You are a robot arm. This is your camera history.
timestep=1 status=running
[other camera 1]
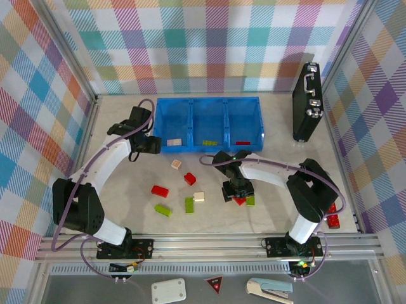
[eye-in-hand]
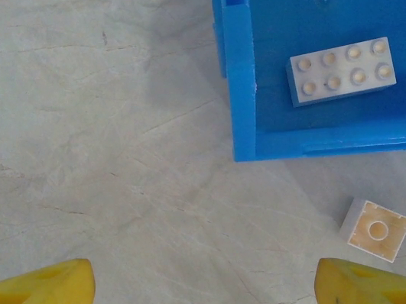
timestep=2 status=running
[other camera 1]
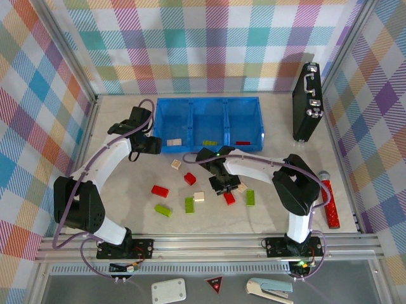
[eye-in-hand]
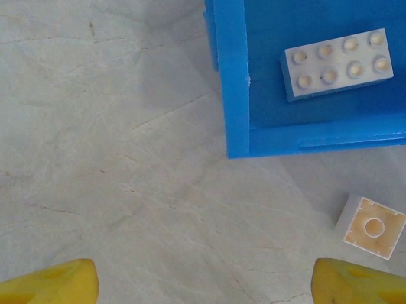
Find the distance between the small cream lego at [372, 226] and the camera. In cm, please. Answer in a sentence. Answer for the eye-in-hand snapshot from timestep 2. It's 19 cm away.
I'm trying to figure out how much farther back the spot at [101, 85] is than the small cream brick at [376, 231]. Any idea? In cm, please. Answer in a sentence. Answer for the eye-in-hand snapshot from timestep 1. Depth difference is 4 cm.
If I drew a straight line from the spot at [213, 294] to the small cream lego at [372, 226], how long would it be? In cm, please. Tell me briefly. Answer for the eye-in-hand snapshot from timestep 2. 12 cm or so.
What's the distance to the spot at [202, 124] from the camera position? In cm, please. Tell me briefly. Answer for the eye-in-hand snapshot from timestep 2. Roughly 22 cm from the viewpoint.
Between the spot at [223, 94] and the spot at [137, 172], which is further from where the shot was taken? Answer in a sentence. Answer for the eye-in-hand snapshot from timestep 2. It would be the spot at [137, 172].
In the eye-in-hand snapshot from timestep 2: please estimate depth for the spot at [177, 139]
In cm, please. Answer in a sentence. The depth is 22 cm.
